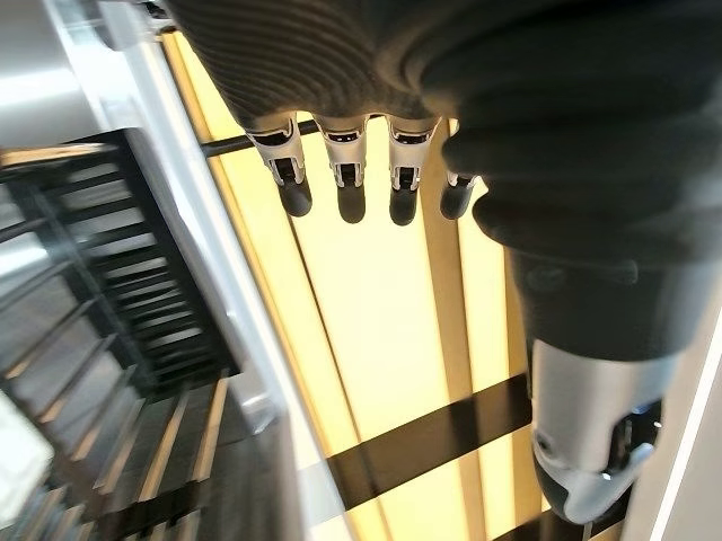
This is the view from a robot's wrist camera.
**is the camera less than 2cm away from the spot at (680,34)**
No

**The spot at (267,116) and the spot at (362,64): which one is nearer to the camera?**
The spot at (362,64)

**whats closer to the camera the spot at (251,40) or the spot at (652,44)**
The spot at (652,44)

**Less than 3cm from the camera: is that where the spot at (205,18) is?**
No

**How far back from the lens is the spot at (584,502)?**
8.1cm

